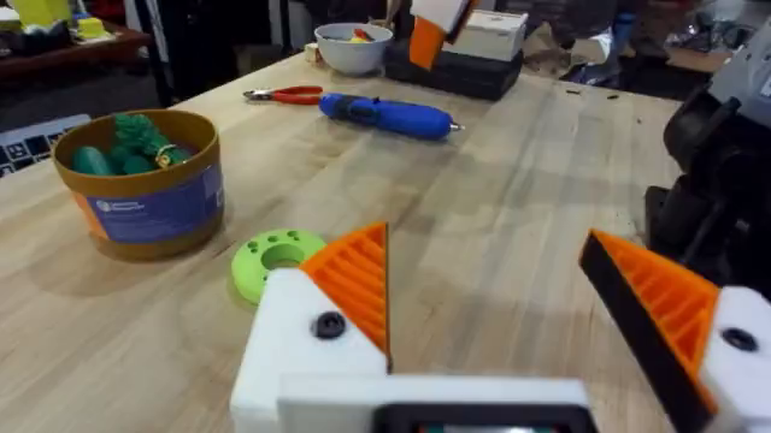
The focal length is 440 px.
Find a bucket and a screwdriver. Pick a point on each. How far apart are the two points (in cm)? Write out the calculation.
Bucket: at (146, 181), depth ~ 35.6 cm
Screwdriver: at (386, 116), depth ~ 64.2 cm
Gap across the image ~ 23.1 cm
Depth gap = 64.2 - 35.6 = 28.6 cm
Distance = sqrt(gap across the image**2 + depth gap**2) = sqrt(23.1**2 + 28.6**2) = 36.8 cm
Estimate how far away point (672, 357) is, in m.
0.145
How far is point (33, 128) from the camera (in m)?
1.294
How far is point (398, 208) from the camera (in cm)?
50.0
